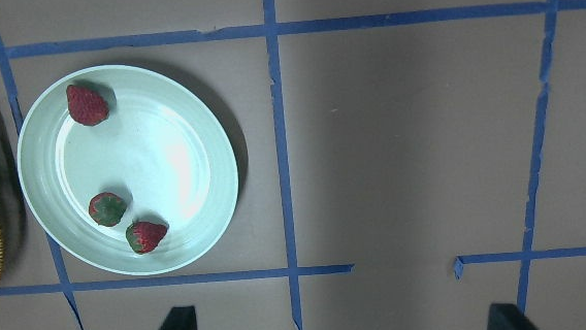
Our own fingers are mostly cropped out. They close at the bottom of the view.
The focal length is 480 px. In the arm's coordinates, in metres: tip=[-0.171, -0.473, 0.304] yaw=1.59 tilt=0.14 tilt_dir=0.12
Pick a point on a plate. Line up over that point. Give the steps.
Plate: at (161, 154)
Spot straight below the gripper: (320, 131)
Gap right in the picture ≈ -0.147 m
Gap up in the picture ≈ -0.017 m
Picture right, in the arm's axes = (cos(yaw), sin(yaw)) = (cos(1.59), sin(1.59)) = (-0.019, 1.000)
Picture up, in the arm's axes = (-sin(yaw), cos(yaw)) = (-1.000, -0.019)
Move = gap right × picture right + gap up × picture up = -0.147 × (-0.019, 1.000) + (-0.017) × (-1.000, -0.019) = (0.020, -0.147) m
Goal = tip + move = (-0.171, -0.473) + (0.020, -0.147) = (-0.151, -0.620) m
Length of the move = √(0.020² + (-0.147)²) = 0.148 m
Lined up before moving (within 0.02 m)? 0.148 ≥ 0.02, so no
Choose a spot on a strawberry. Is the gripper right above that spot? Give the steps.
Strawberry: at (88, 108)
Spot straight below the gripper: (320, 131)
Gap right in the picture ≈ -0.196 m
Gap up in the picture ≈ 0.030 m
Picture right, in the arm's axes = (cos(yaw), sin(yaw)) = (cos(1.59), sin(1.59)) = (-0.019, 1.000)
Picture up, in the arm's axes = (-sin(yaw), cos(yaw)) = (-1.000, -0.019)
Move = gap right × picture right + gap up × picture up = -0.196 × (-0.019, 1.000) + 0.030 × (-1.000, -0.019) = (-0.026, -0.197) m
Goal = tip + move = (-0.171, -0.473) + (-0.026, -0.197) = (-0.197, -0.670) m
Length of the move = √((-0.026)² + (-0.197)²) = 0.199 m
Lined up (within 0.02 m)? 0.199 ≥ 0.02, so no
